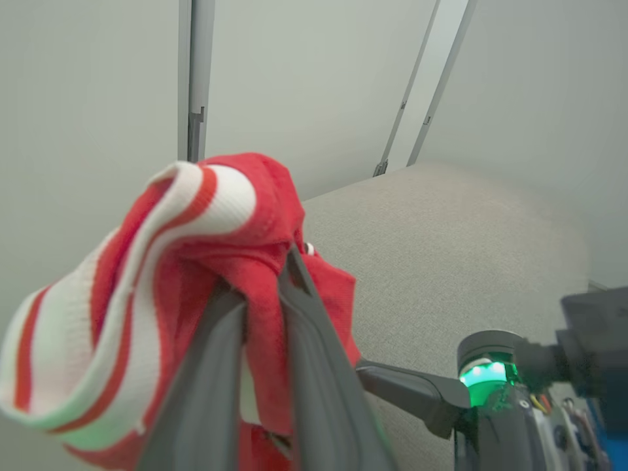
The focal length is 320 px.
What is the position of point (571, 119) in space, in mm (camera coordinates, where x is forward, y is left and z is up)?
(1087, -821, 373)

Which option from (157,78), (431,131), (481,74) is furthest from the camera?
(431,131)

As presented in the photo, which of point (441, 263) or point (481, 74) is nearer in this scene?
point (441, 263)

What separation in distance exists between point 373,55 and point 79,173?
3.158 feet

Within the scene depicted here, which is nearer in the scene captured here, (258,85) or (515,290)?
(515,290)

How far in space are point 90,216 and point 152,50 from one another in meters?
0.333

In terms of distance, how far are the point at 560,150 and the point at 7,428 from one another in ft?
5.349

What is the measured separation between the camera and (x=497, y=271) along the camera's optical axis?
23.28 inches

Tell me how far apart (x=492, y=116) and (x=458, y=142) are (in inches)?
5.75

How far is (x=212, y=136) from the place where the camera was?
719mm

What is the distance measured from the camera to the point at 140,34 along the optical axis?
1.613 feet

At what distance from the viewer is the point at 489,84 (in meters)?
1.199

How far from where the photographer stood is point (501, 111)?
47.36 inches

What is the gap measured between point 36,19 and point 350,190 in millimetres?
676

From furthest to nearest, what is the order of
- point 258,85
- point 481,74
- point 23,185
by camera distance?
point 481,74
point 258,85
point 23,185

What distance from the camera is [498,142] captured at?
1.237 meters

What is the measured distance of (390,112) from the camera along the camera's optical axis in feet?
4.559

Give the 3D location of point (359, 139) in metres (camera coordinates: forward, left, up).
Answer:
(1.288, -0.178, 0.384)

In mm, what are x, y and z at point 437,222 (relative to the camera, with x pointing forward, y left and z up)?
(703, -255, 29)

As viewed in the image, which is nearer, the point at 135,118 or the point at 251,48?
the point at 135,118

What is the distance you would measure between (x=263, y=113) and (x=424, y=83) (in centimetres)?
85.0

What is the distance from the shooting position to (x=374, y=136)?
1.377 metres

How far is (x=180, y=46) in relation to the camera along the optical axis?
55.9cm
